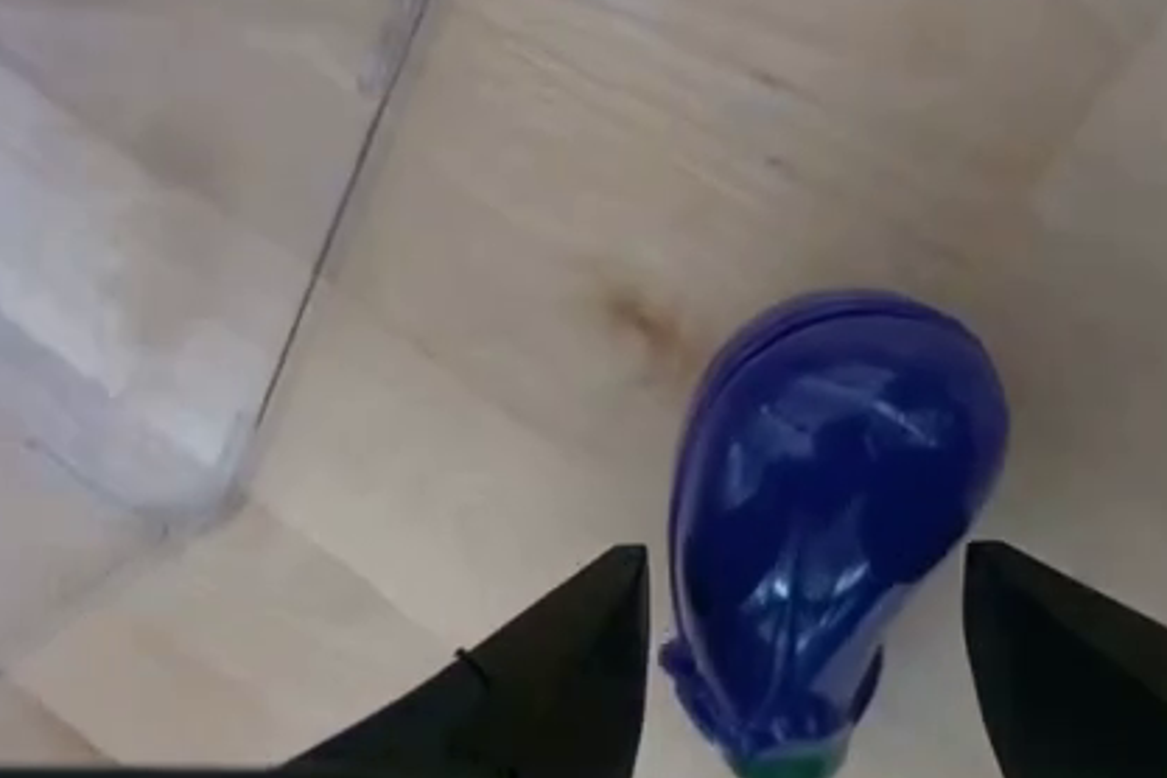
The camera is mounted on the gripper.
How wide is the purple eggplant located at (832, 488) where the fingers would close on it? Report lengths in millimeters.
31 millimeters

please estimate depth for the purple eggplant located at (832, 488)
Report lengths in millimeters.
97 millimeters

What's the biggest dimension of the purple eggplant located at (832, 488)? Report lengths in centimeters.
5.7 centimeters

